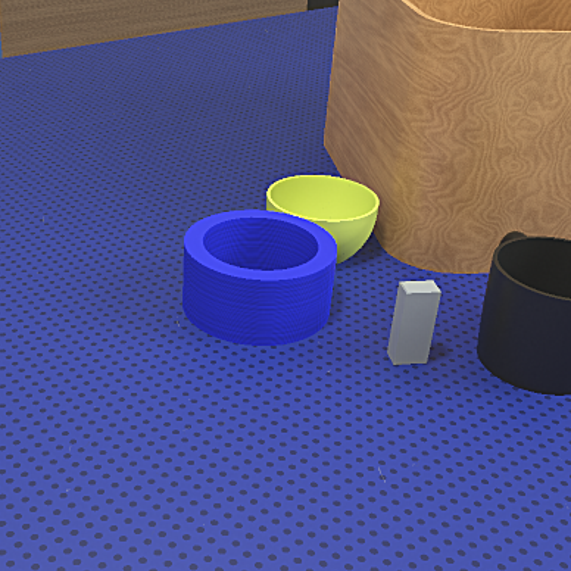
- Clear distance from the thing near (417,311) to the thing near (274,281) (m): 0.047
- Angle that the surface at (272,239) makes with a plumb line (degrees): 0
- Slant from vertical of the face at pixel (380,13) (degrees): 0
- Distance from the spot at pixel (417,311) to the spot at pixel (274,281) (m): 0.087
